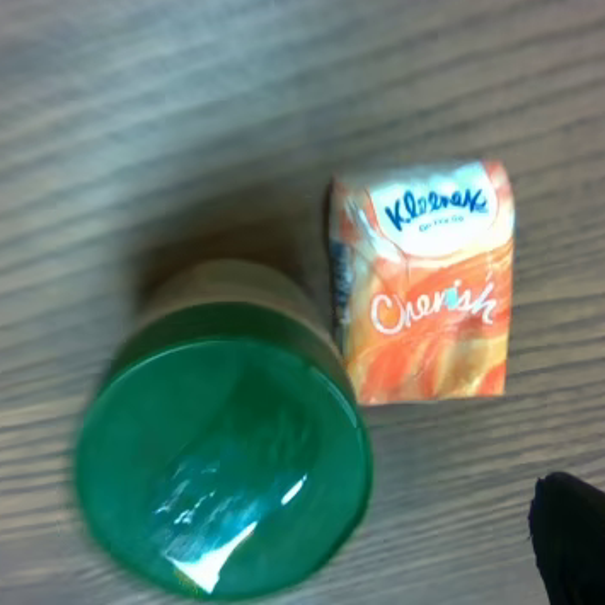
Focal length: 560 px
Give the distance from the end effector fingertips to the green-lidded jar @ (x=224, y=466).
2 centimeters.

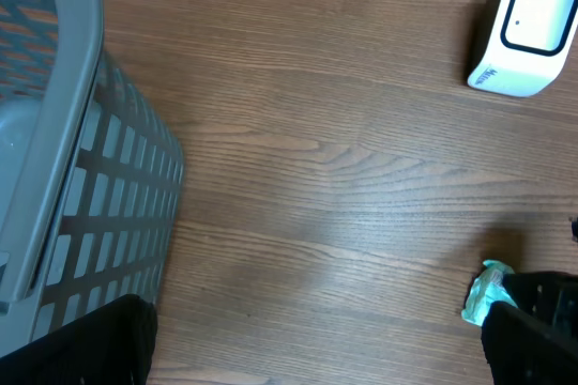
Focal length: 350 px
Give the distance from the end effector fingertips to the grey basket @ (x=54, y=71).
14 centimeters.

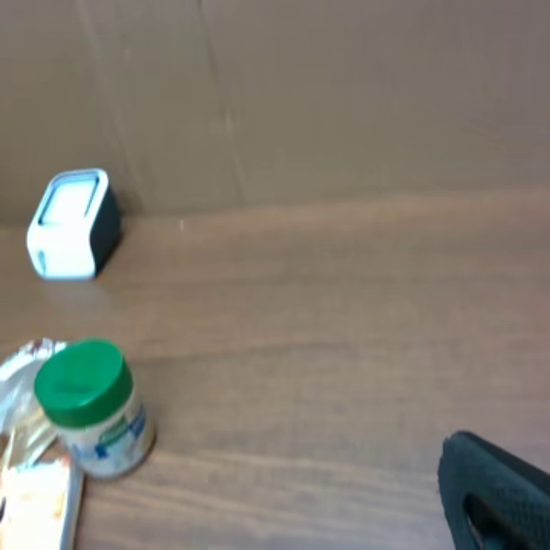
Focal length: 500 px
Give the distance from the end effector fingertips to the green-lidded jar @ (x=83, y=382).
26 centimeters.

